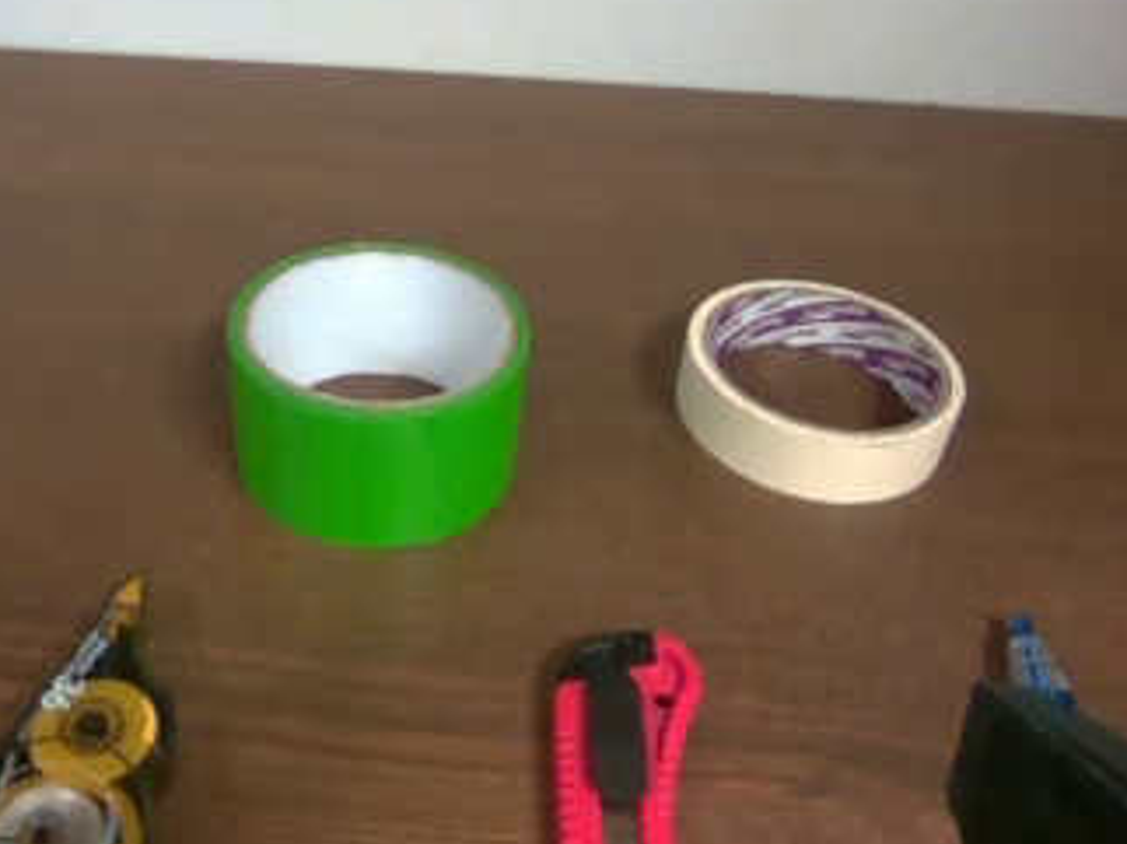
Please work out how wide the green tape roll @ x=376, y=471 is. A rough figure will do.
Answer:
Width-wise, the green tape roll @ x=376, y=471 comes in at 3 inches.
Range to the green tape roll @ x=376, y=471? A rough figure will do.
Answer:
The z-distance from the camera to the green tape roll @ x=376, y=471 is 12 inches.
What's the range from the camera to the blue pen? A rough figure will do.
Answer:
The distance from the camera to the blue pen is 12 inches.
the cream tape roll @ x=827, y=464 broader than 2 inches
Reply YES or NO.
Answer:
YES
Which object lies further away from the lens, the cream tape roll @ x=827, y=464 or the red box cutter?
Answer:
Checking the cream tape roll @ x=827, y=464 against the red box cutter, the farther from the camera turns out to be the cream tape roll.
